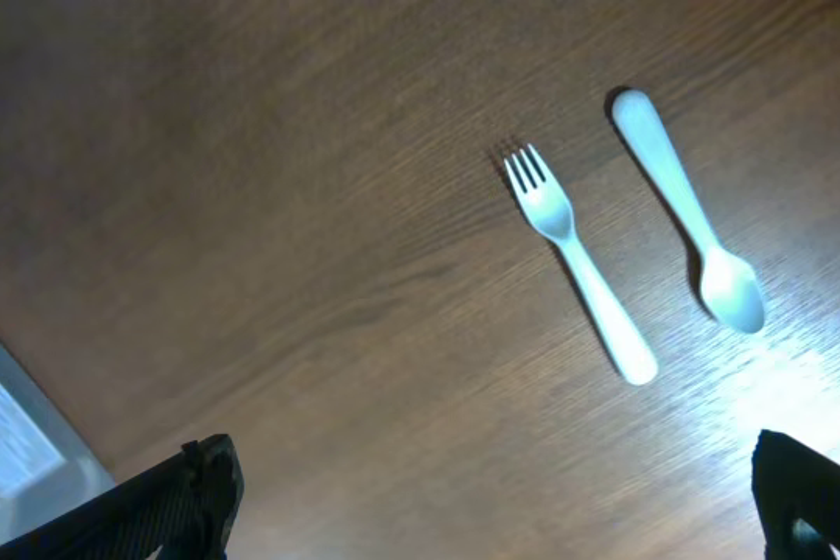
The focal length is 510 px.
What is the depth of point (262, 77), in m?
0.28
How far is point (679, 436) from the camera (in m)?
0.32
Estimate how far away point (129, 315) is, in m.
0.31
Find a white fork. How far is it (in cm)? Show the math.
Location: (542, 196)
Edges: (514, 152), (651, 380)
Span in pixels = √((651 - 514)² + (380 - 152)²) = 266 px
Physical span ≈ 16.1 cm
Depth = focal length × physical span / span in pixels = 510 × 16.1 / 266 = 30.9 cm
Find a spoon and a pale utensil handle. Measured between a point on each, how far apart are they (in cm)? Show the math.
Spoon: pixel (731, 296), depth ≈ 30.1 cm
Pale utensil handle: pixel (624, 343), depth ≈ 30.6 cm
Gap across the image ≈ 6.9 cm
Depth gap = 30.6 - 30.1 = 0.5 cm
Straight-line distance = √(gap across the image² + depth gap²) = √(6.9² + 0.5²) = 6.9 cm
